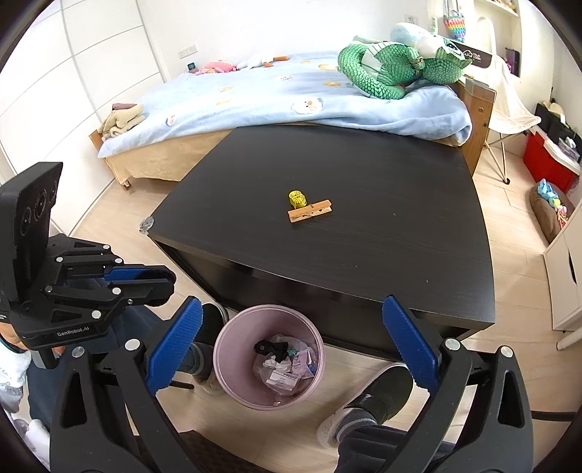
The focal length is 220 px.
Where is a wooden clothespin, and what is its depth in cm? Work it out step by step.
Pixel: (310, 211)
Opposite edges: (289, 216), (330, 205)
Span in the image = sqrt((330 - 289)**2 + (216 - 205)**2) = 42 px
Actual span ~ 6.0 cm
Distance from the camera = focal length * actual span / span in the image = 220 * 6.0 / 42 = 31.4 cm
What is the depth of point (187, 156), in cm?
76.9
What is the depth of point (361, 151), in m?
0.401
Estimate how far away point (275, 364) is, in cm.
49.0
